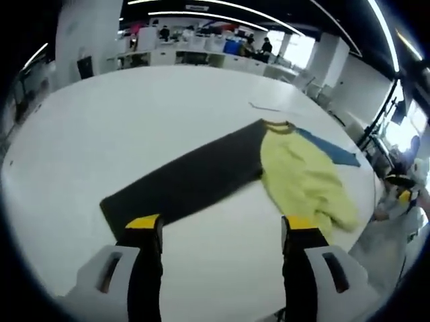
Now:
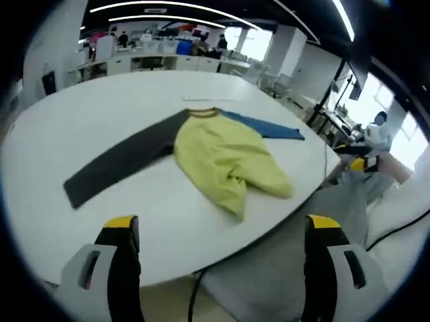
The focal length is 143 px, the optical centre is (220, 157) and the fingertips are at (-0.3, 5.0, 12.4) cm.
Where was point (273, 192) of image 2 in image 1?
[346, 226]
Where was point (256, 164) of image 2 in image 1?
[335, 197]
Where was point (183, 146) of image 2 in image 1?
[270, 169]
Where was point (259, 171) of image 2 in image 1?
[338, 205]
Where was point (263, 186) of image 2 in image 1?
[340, 222]
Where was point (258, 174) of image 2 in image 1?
[338, 208]
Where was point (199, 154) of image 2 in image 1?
[288, 181]
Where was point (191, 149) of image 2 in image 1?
[278, 174]
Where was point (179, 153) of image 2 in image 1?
[267, 179]
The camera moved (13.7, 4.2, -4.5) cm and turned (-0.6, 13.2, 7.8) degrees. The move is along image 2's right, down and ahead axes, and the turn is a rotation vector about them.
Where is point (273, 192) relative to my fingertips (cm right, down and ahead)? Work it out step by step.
In image 1: (346, 226)
Lens distortion: too large to triangulate
Depth by eye ≈ 32.5 cm
Right of the camera ≈ 12.9 cm
Down from the camera ≈ 8.6 cm
From the fingertips = (right, down, depth) - fingertips = (12.9, 8.6, 32.5) - (-0.3, 5.0, 12.4) = (13.2, 3.6, 20.1) cm
If I closed now, would that point be between the fingertips? no
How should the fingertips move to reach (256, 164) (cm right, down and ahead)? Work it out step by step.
In image 1: (335, 197)
Lens distortion: too large to triangulate
Depth by eye ≈ 36.0 cm
Right of the camera = (x - centre x) · depth / focal length = (256 - 220) · 36.0 / 143 = 9.1 cm
Down from the camera = (y - centre y) · depth / focal length = (164 - 157) · 36.0 / 143 = 1.8 cm
From the fingertips = (right, down, depth) - fingertips = (9.1, 1.8, 36.0) - (-0.3, 5.0, 12.4) = (9.4, -3.2, 23.6) cm
If I closed now, would that point be between the fingertips? no
